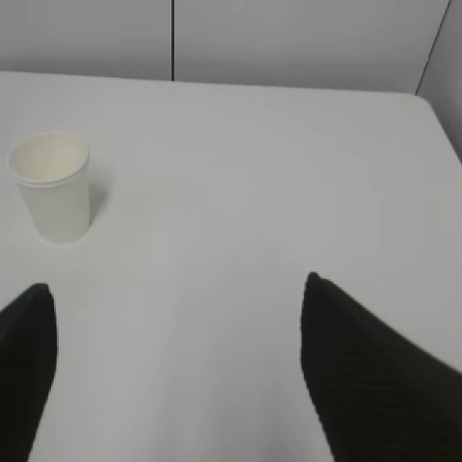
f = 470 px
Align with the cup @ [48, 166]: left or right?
Left
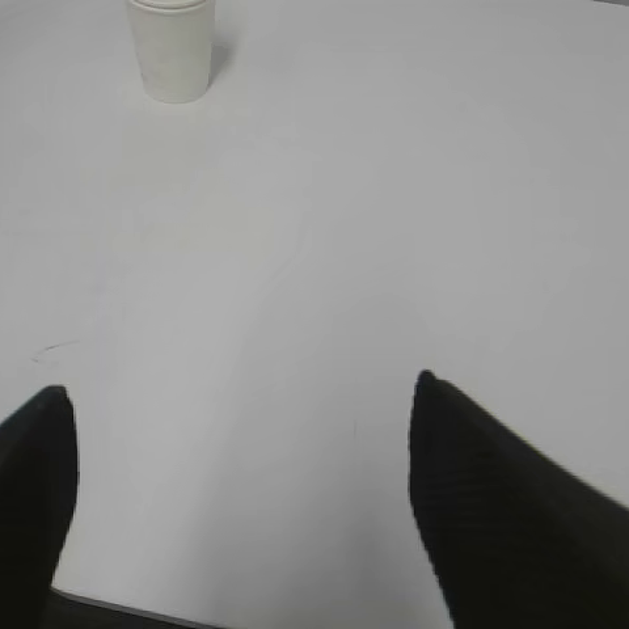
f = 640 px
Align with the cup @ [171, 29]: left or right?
Left
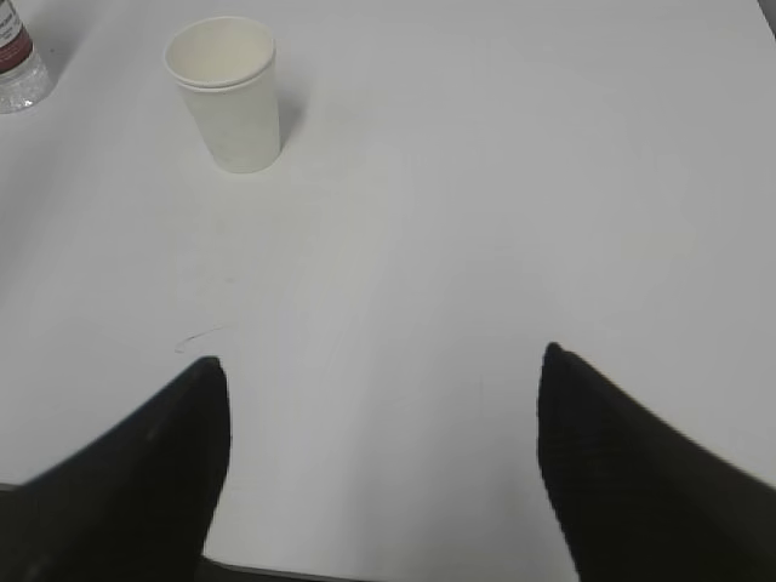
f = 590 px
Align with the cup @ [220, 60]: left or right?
Left
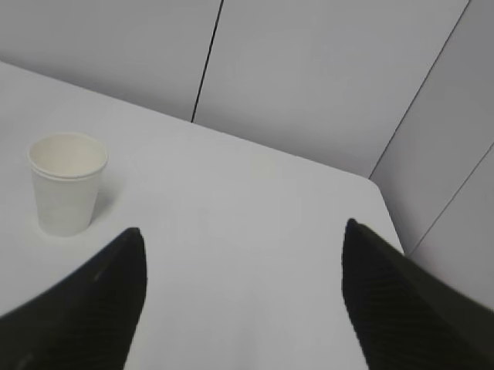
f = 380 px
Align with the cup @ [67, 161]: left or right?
Left
